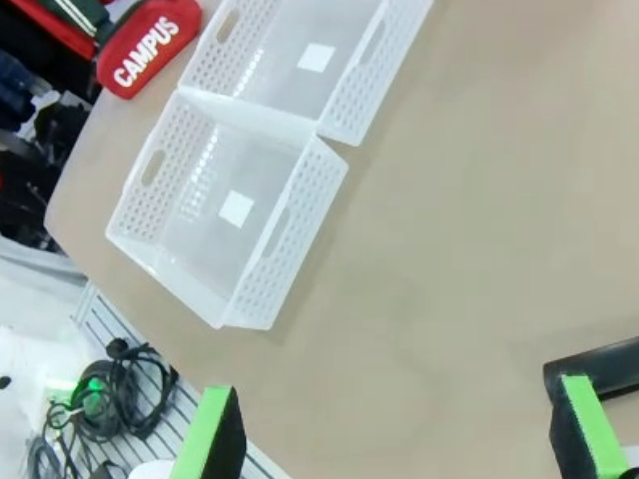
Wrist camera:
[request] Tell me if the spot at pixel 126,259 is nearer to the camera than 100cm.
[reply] Yep
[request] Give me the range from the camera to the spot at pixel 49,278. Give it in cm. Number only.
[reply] 226.6
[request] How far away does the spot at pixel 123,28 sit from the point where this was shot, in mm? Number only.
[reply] 888
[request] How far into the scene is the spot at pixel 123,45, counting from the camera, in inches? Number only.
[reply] 35.7
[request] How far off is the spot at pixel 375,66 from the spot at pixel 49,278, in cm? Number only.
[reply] 209.2
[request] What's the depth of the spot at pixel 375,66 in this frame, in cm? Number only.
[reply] 57.7
